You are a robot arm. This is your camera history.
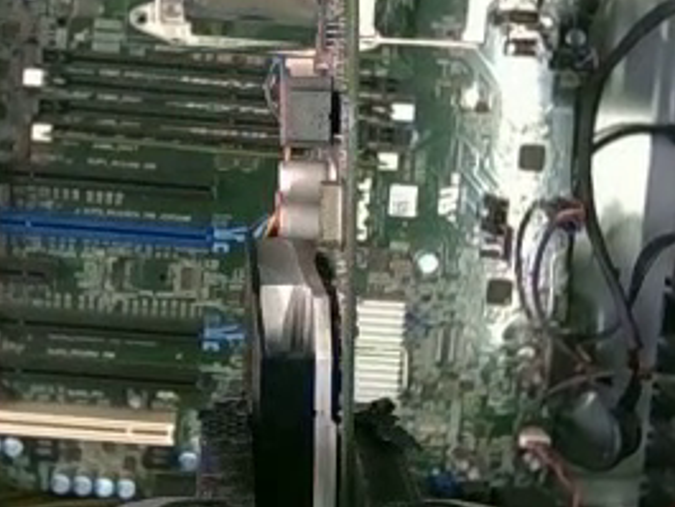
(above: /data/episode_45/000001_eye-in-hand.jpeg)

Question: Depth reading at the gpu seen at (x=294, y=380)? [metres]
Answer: 0.142 m

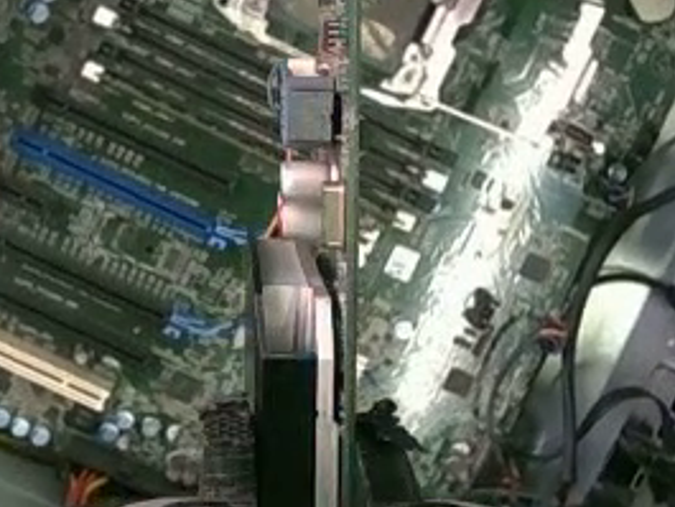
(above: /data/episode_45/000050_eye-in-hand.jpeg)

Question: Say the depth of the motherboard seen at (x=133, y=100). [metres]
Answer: 0.403 m

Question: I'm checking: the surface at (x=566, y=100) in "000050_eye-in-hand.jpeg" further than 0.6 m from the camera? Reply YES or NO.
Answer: NO

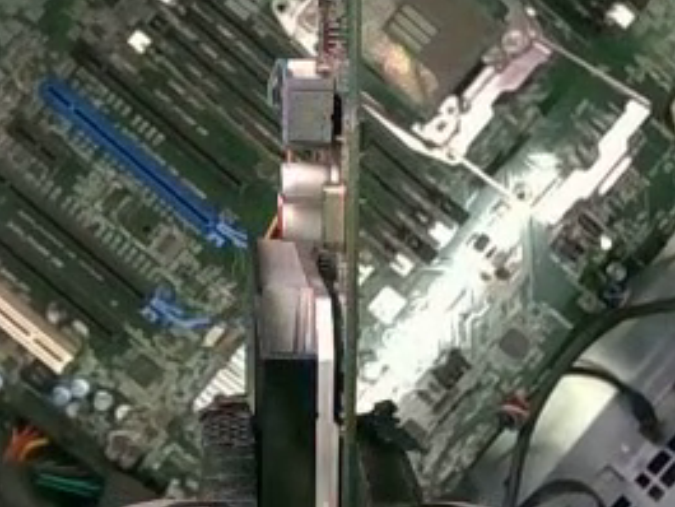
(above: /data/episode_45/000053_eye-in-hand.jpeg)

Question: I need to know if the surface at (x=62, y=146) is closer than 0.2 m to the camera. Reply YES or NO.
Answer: NO

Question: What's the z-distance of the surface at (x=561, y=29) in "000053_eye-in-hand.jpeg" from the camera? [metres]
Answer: 0.417 m

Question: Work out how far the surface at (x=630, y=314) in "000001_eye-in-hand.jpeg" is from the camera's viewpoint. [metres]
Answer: 0.429 m

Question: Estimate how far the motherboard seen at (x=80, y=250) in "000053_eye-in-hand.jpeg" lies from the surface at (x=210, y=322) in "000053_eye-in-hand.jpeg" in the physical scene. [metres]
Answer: 0.062 m

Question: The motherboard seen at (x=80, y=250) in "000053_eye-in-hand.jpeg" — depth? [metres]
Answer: 0.412 m

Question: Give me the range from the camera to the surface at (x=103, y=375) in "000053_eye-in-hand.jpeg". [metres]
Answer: 0.422 m

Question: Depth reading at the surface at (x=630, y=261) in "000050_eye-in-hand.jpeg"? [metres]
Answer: 0.450 m

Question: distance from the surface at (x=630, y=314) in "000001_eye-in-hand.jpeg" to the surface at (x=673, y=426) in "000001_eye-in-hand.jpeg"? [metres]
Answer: 0.054 m

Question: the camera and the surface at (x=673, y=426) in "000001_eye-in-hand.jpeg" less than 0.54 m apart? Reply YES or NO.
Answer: YES

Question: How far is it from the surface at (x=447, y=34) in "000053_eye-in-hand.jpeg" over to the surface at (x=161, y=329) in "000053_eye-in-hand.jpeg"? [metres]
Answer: 0.171 m

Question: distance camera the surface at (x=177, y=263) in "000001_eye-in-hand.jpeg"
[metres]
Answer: 0.418 m

